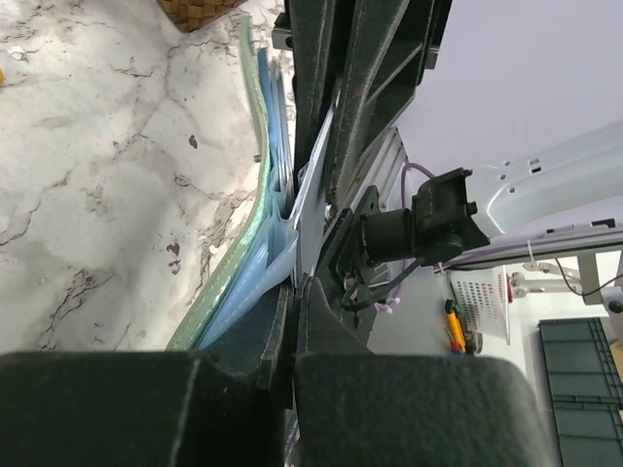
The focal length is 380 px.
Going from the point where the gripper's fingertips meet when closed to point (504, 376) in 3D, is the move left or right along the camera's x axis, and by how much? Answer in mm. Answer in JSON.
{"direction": "right", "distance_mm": 23}

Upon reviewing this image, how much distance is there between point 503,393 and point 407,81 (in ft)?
0.54

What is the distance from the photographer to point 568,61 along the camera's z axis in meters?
0.56

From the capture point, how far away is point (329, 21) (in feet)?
0.41

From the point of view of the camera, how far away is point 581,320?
2.46m

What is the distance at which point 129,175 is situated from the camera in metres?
0.22

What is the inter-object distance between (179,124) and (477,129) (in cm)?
56.2

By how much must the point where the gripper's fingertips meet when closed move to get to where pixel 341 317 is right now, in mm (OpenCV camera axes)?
(35, 66, 257)

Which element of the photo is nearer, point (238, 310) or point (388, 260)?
point (238, 310)

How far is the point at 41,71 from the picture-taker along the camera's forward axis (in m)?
0.18

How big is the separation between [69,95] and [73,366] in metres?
0.21

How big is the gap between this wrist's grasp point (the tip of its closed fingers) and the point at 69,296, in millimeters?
114

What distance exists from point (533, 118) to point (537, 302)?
2.50 m

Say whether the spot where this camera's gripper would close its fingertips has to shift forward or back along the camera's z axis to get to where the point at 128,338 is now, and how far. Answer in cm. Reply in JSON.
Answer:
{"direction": "forward", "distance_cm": 5.2}

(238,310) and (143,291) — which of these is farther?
(143,291)

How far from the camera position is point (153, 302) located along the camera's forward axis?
0.22m

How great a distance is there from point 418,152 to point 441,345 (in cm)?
37.8

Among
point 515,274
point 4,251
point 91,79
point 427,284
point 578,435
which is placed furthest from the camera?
point 578,435

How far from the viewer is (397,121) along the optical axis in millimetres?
702

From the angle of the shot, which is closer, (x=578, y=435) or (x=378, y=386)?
(x=378, y=386)

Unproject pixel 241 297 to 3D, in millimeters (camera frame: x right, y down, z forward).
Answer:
(-18, 14, 92)

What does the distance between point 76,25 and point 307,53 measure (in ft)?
0.51

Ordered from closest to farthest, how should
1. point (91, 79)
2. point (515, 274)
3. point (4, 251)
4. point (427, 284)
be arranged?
point (4, 251)
point (91, 79)
point (427, 284)
point (515, 274)

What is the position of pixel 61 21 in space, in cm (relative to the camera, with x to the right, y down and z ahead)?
(-13.2, -11.3, 19.7)

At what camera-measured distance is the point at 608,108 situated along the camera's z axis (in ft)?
1.90

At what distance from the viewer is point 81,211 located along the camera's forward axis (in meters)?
0.19

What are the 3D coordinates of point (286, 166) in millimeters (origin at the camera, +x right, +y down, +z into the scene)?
(-10, -24, 131)
